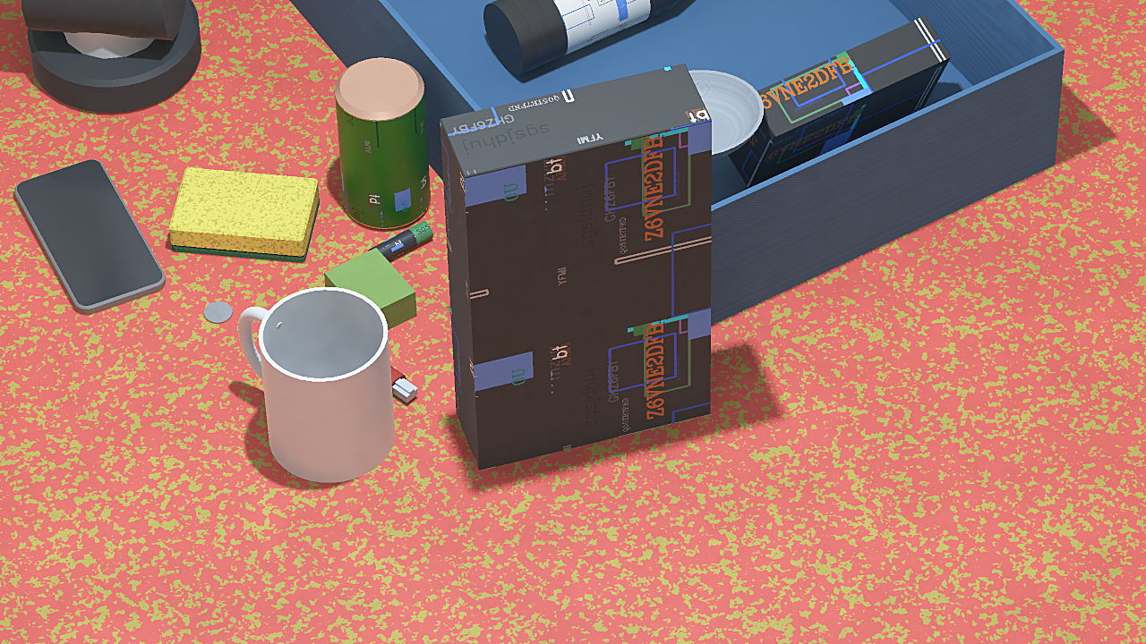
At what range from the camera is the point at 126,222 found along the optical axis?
3404mm

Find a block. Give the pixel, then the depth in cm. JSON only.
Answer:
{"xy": [376, 285], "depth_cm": 333.0}

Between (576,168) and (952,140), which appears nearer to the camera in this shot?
(576,168)

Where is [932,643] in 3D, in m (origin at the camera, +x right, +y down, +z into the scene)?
(0.247, 0.222, 3.123)

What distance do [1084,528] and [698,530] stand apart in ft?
0.890

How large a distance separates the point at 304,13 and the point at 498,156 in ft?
1.860

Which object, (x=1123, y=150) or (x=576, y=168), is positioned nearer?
(x=576, y=168)

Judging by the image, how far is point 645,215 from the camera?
3.101m

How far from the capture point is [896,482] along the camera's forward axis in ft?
10.578

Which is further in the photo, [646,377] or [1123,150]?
[1123,150]

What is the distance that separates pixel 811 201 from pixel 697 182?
0.744ft

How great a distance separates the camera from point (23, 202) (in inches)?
134.66

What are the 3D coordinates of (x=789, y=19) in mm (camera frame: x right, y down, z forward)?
(169, -237, 3550)

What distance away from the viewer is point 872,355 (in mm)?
3308

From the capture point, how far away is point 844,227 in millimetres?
3345

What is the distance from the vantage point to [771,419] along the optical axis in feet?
10.719

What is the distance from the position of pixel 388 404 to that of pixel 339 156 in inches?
9.97

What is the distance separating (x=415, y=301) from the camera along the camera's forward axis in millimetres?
3333

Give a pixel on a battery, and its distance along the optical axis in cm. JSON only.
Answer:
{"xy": [405, 241], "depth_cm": 337.9}
